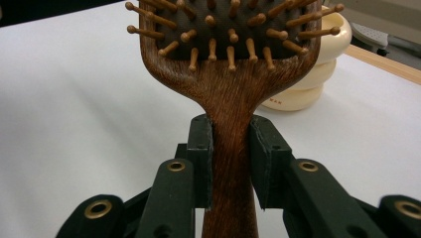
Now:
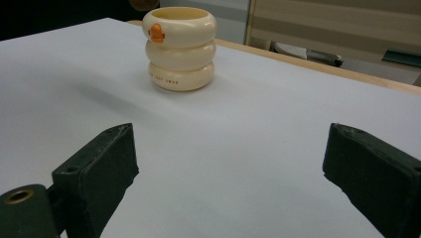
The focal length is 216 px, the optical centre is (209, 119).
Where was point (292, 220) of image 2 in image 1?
out of view
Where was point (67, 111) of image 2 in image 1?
[153, 120]
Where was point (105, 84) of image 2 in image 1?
hidden
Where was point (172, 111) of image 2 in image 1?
hidden
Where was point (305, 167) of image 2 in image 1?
out of view
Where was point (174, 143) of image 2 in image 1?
hidden
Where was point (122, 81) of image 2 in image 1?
hidden
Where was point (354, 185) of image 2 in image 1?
on the gripper
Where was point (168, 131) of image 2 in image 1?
hidden
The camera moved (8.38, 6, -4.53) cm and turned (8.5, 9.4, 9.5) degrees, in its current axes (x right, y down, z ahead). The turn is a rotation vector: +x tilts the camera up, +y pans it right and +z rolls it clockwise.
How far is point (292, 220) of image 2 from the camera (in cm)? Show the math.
In image 1: out of view, so can't triangulate
Depth by eye ≈ 17.4 cm
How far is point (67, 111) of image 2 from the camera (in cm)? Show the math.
In image 1: (153, 120)
Lens distortion: small
Corrected for the turn = (153, 120) rotated by (-8.5, -9.4, -9.5) degrees = (116, 166)
Disparity in y = 166 - 111 = 55 px
Pixels from centre = 166 - 119 = 47 px
Depth = (focal length · move down - pixels from centre · move ahead) / disparity = (216 · 6 - 47 · (-4.53)) / 55 = (1296 - (-212.91)) / 55 = 1508.91 / 55 = 27.4 cm
